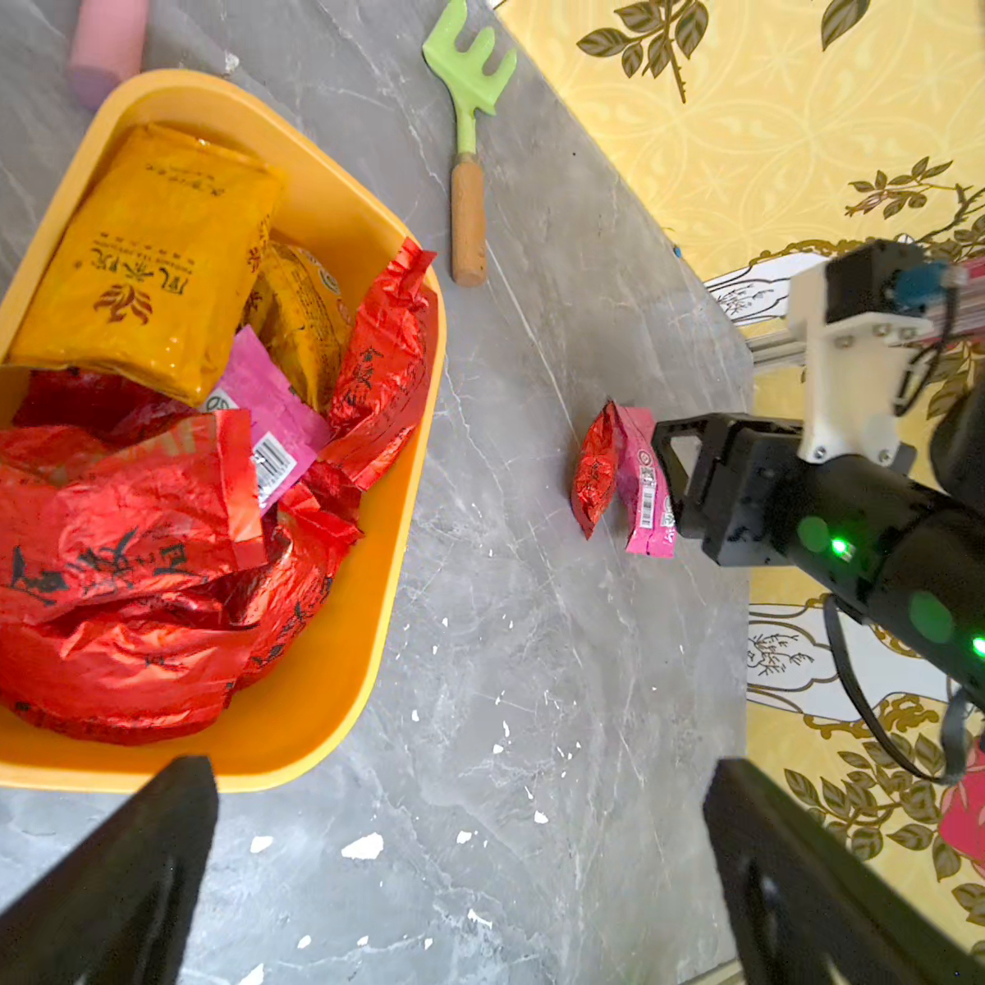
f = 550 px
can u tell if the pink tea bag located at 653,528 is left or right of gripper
Right
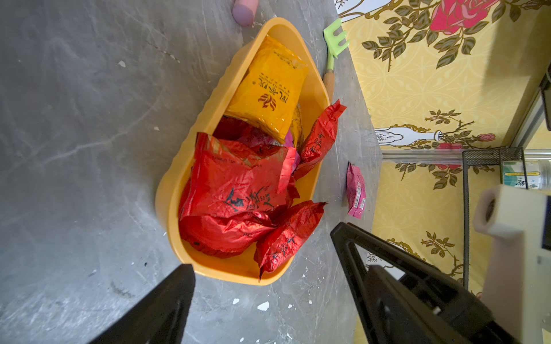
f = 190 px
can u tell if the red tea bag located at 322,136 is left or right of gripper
Right
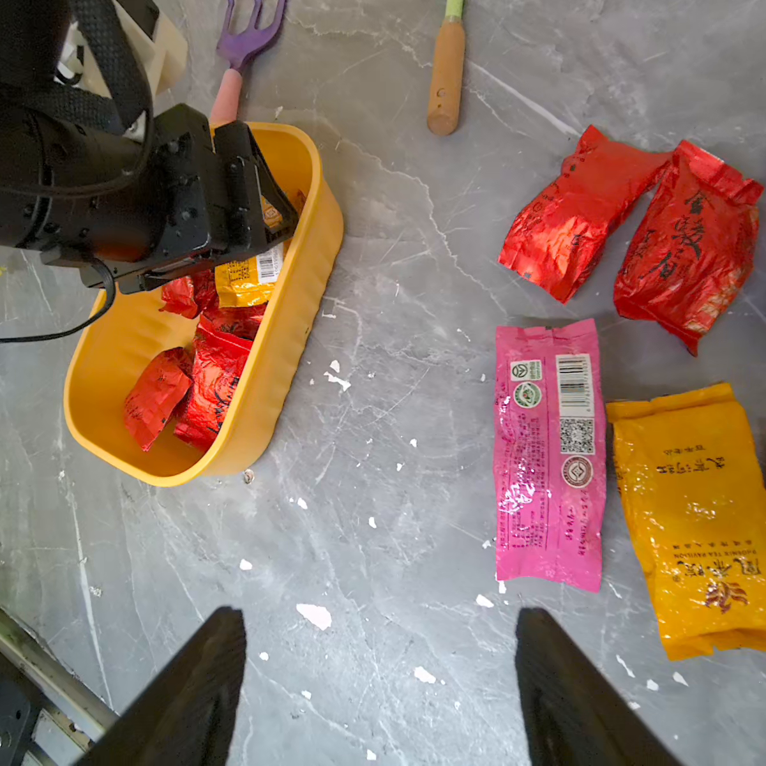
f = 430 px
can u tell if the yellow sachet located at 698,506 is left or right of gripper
Right
